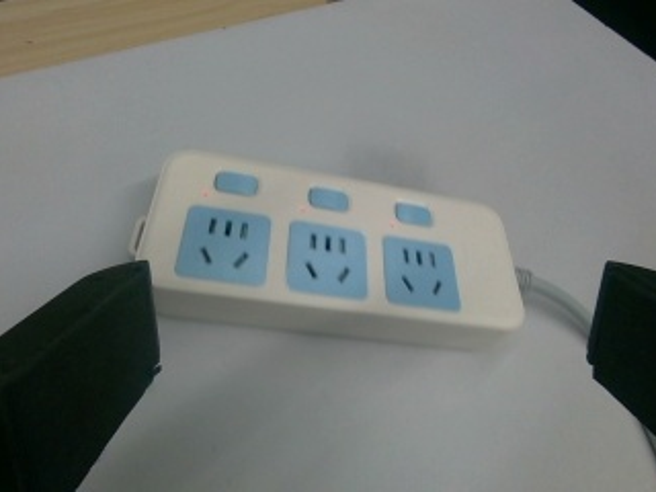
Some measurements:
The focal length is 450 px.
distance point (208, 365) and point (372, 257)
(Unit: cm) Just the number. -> 8.3
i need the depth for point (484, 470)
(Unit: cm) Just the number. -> 18.9
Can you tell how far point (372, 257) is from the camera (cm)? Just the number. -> 19.6
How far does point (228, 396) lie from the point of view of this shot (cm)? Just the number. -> 18.1
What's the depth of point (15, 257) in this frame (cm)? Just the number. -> 18.9
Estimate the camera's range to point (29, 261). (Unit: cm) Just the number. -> 19.0
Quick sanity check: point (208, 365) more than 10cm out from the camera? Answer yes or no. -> yes
